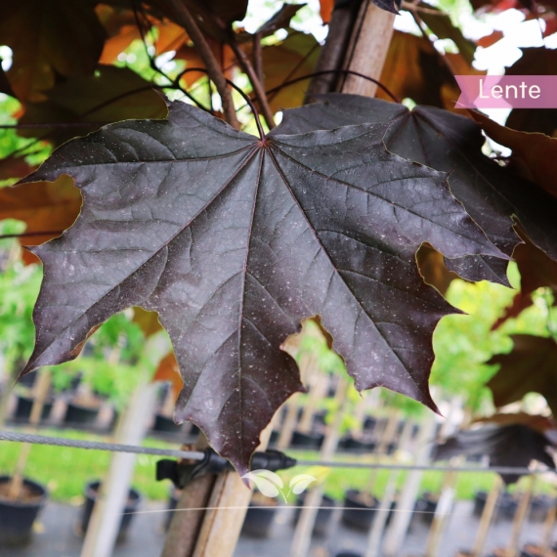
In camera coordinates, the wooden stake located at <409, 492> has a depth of 5.1 meters.
